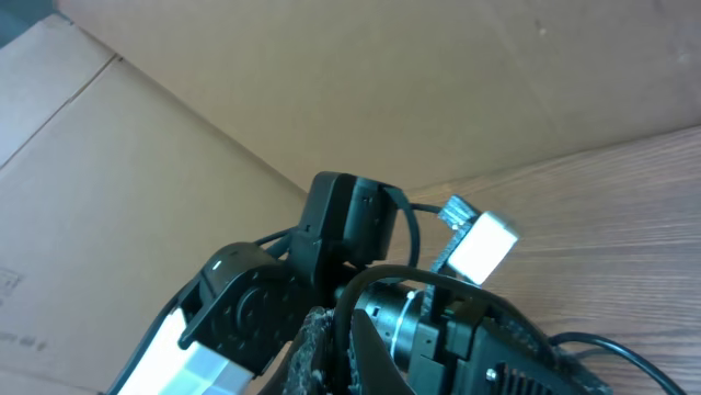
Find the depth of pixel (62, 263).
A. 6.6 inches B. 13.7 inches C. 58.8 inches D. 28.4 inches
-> D
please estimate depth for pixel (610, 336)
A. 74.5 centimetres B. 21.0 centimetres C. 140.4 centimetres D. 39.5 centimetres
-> D
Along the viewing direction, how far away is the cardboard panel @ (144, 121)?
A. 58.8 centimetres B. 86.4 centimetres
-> B
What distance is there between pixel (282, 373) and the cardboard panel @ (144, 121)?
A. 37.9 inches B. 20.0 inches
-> A
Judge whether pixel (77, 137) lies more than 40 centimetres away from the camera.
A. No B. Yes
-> B
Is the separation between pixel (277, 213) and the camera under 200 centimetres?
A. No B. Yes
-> B
